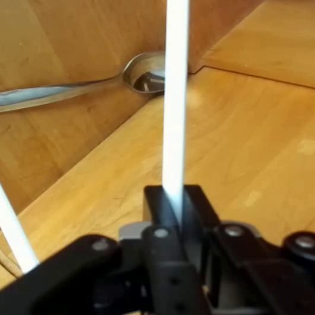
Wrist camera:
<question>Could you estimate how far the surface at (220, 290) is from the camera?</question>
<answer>~12.8 cm</answer>
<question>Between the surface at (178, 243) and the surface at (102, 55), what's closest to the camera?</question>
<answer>The surface at (178, 243)</answer>
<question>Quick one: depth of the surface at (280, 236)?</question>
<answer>~27.2 cm</answer>
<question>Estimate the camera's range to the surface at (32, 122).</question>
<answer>~35.1 cm</answer>
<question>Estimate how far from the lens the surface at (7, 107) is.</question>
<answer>~32.9 cm</answer>
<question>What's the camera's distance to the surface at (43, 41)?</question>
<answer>~33.6 cm</answer>
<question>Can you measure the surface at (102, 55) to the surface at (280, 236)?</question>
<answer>~21.0 cm</answer>
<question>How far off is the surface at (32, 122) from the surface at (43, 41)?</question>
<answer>~6.6 cm</answer>
